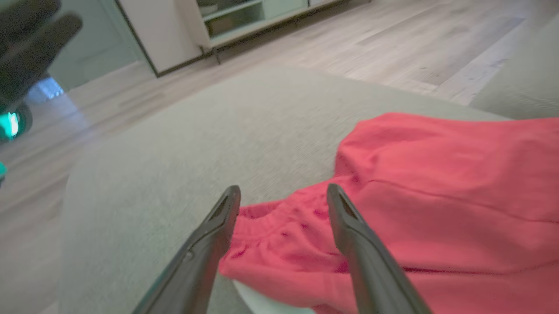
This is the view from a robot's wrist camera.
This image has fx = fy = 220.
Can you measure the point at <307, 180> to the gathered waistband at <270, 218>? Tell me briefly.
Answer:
Somewhere around 60 mm.
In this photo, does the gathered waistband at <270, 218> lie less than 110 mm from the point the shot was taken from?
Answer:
no
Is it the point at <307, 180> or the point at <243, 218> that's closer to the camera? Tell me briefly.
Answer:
The point at <243, 218>, it seems.
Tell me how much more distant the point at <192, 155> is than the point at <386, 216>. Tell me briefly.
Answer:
Roughly 151 mm.
